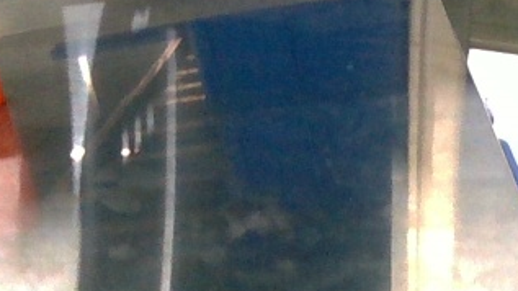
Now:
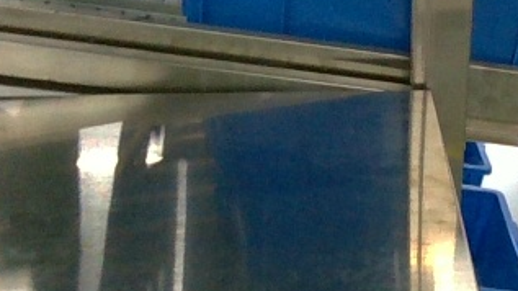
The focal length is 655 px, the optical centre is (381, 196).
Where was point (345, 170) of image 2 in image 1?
[338, 38]
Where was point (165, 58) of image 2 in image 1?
out of view
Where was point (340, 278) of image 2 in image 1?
[331, 115]
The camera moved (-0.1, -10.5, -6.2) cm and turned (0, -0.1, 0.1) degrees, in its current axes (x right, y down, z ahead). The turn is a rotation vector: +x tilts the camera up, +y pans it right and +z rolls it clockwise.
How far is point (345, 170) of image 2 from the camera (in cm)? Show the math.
In image 1: (338, 38)
Lens distortion: small
Without the rotation = (338, 38) rotated by (0, 0.1, -0.1) degrees = (339, 38)
Disparity in y = 38 - 170 = -132 px
Pixels from centre = 38 - 196 = -158 px
Depth = (focal length * move down - pixels from centre * move ahead) / disparity = (655 * (-10.5) - (-158) * (-6.2)) / (-132) = (-6877.5 - 979.6) / (-132) = -7857.1 / (-132) = 59.5 cm
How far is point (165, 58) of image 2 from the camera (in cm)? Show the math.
In image 1: out of view, so can't triangulate
Depth by eye ≈ 75.6 cm
